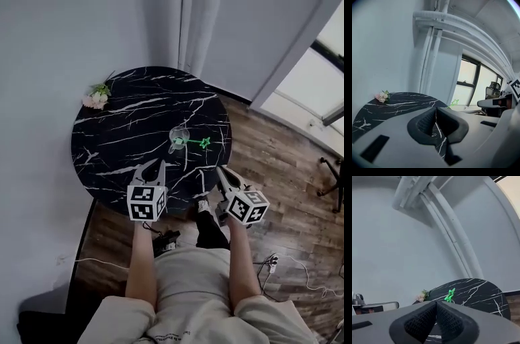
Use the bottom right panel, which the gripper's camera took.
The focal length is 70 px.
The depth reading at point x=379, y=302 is 0.525 m.
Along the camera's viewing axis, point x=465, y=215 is 0.889 m out.
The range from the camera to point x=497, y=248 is 0.777 m.
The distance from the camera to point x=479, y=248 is 0.933 m.
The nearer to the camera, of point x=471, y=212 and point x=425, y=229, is point x=471, y=212.
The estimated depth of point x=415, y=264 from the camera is 0.905 m.
